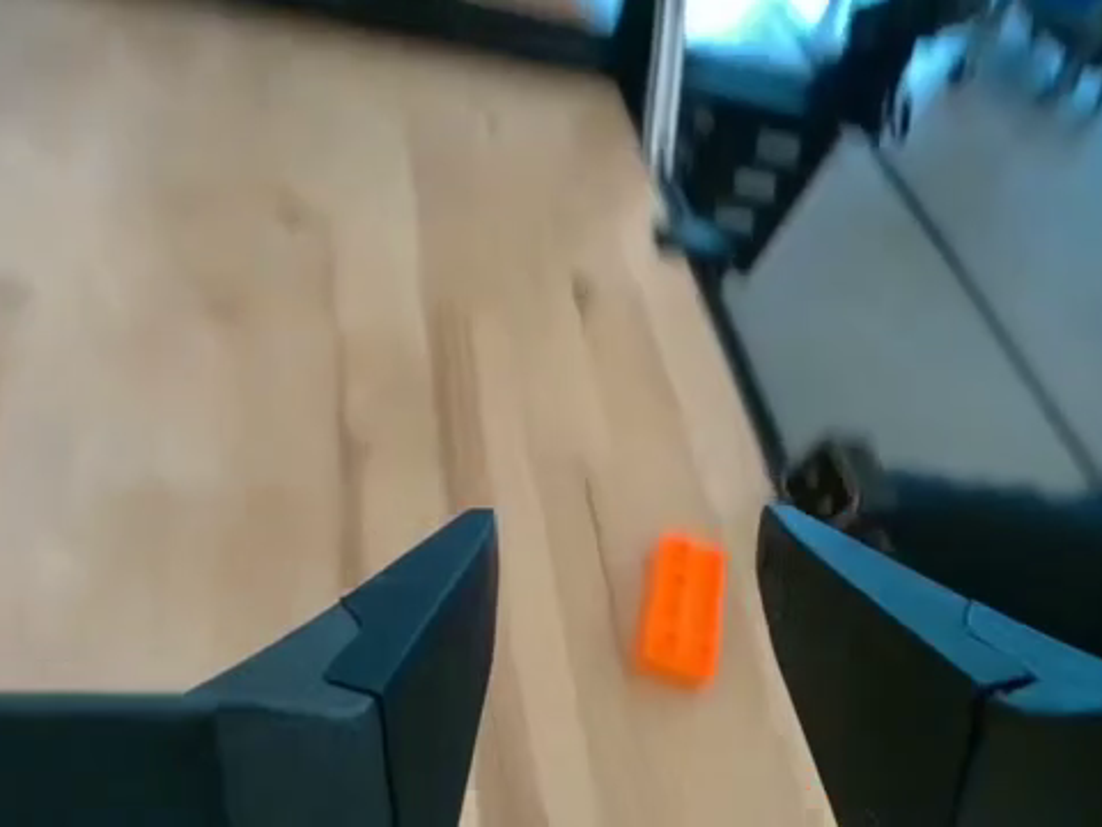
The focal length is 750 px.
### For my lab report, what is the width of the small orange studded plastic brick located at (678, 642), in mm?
35 mm

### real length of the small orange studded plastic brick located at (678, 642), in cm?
6.5 cm

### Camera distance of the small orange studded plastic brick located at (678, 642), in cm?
32.4 cm

